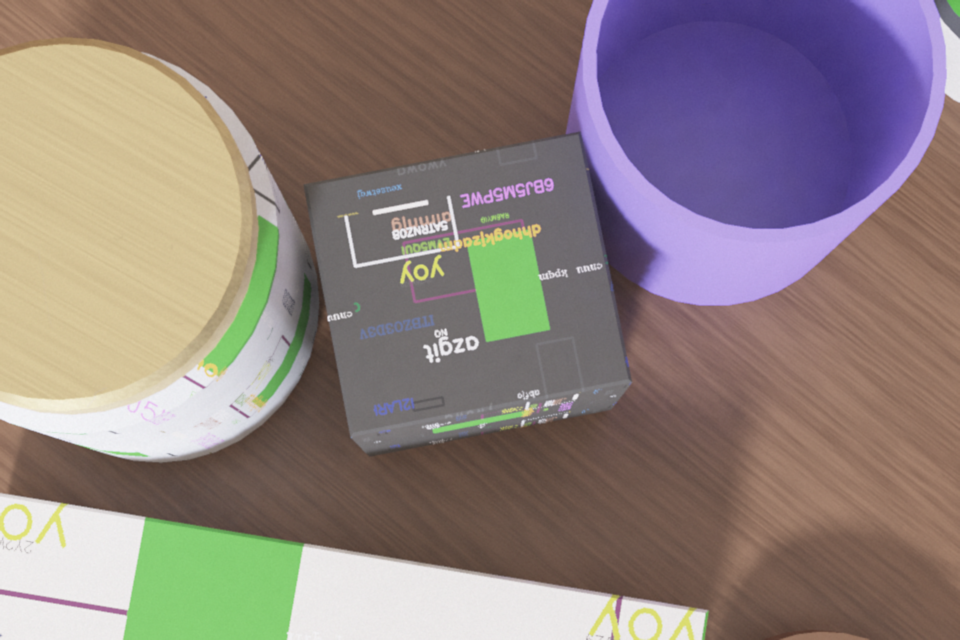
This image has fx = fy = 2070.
<question>How far off is the jar located at (141, 258) from whoever took this picture in inches? Just the number.</question>
<answer>16.4</answer>
<question>Find the distance between the surface at (190, 371) and the camera. Give it in inches. Just the number.</question>
<answer>16.9</answer>
<question>Is it more than 30 inches from the camera to the box located at (468, 294)? Return a boolean.</question>
<answer>false</answer>
<question>what is distance of the surface at (329, 340) to the camera
Give it in inches. Just the number.</question>
<answer>21.8</answer>
